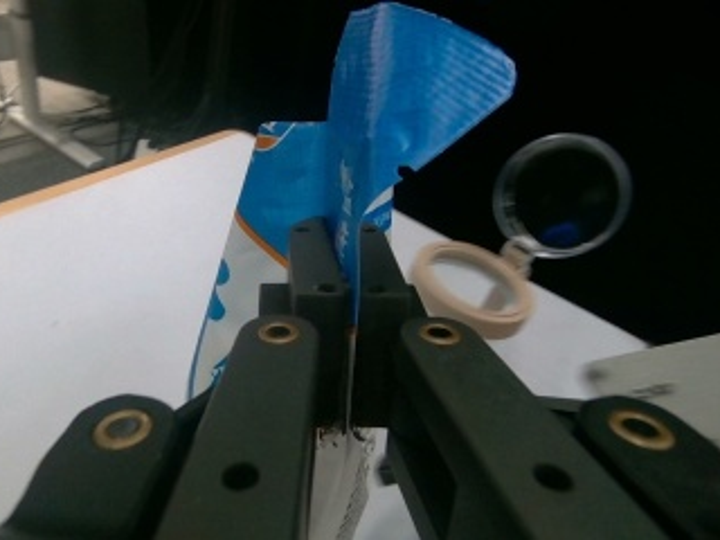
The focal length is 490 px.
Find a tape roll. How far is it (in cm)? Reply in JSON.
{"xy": [496, 322], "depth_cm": 29.0}
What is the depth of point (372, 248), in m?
0.102
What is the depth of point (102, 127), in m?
2.000
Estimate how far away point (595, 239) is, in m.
0.310
